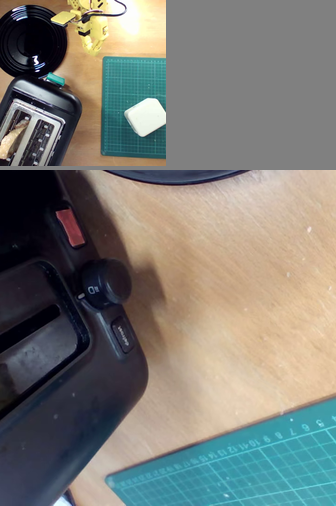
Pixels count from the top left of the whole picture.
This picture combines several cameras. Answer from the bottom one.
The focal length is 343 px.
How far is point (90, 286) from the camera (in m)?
0.255
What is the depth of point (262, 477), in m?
0.380
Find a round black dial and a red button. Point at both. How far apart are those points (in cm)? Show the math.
Round black dial: at (105, 283), depth ≈ 25.0 cm
Red button: at (70, 226), depth ≈ 26.2 cm
Difference in the image plane ≈ 5.3 cm
Depth difference = 26.2 - 25.0 = 1.2 cm
Total distance = sqrt(difference in the image plane^2 + depth difference^2) = sqrt(5.3^2 + 1.2^2) = 5.4 cm
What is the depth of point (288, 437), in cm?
33.7
